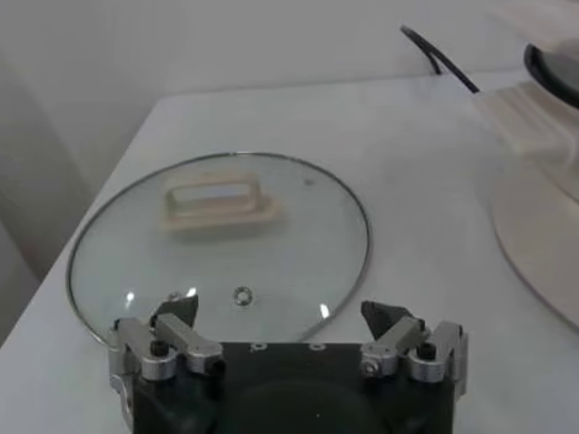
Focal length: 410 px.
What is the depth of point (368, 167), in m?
0.456
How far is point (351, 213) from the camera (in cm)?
38.8
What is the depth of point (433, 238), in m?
0.361
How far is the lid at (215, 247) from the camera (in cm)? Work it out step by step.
True size ≈ 27.6 cm
Edges: (73, 248), (369, 246)
Size in the image = √((369 − 73)² + (248 − 246)²) = 296 px
Depth = focal length × true size ÷ size in the image = 410 × 27.6 ÷ 296 = 38.2 cm
